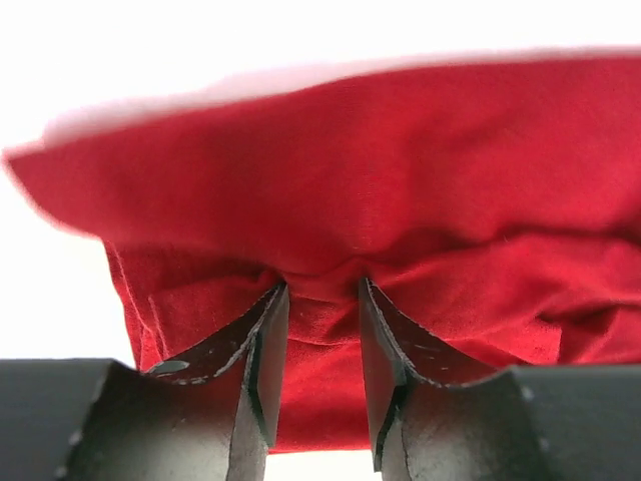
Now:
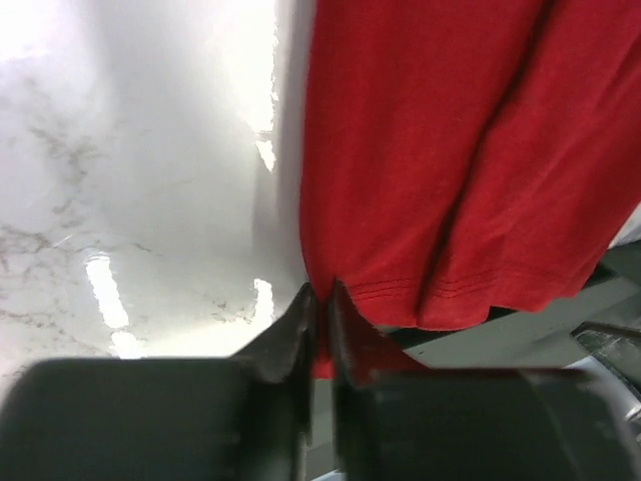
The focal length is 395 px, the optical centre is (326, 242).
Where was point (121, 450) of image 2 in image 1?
on the gripper
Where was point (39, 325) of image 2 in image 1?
out of view
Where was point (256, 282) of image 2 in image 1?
out of view
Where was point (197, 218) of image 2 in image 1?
out of view
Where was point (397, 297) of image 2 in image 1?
out of view
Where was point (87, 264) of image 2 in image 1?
out of view
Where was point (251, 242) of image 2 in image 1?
out of view
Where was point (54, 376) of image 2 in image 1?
on the gripper
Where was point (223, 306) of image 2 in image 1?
out of view
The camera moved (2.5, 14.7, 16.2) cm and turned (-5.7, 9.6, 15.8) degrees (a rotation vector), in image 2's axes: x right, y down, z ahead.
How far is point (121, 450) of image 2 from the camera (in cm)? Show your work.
Same point in image 1: it moves with the camera, so can't triangulate
Estimated depth ≈ 3.0 cm
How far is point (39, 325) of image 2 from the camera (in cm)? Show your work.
Same point in image 1: out of view, so can't triangulate
Estimated depth ≈ 11.4 cm
